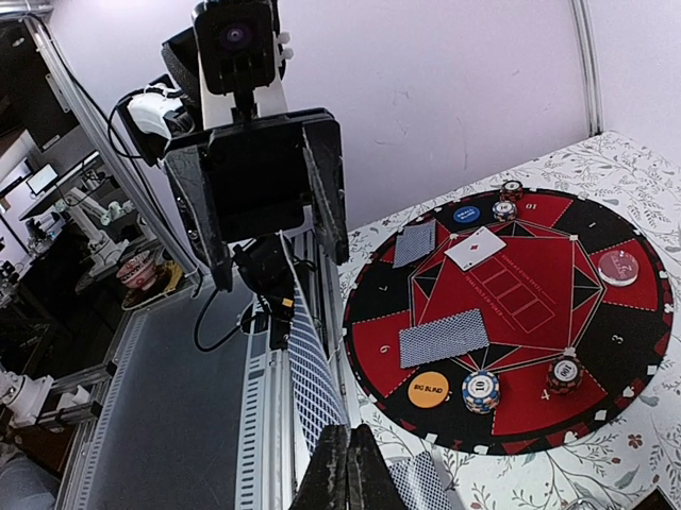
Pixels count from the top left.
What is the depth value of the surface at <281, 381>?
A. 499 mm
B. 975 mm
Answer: A
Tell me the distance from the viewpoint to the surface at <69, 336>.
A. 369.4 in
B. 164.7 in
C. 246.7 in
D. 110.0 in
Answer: D
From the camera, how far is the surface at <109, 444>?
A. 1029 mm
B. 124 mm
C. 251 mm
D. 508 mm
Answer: D
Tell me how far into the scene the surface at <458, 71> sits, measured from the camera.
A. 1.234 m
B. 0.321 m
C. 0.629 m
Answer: C
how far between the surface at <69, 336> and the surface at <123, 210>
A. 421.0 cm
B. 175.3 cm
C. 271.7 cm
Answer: C
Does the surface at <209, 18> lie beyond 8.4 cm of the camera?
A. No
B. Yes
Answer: B
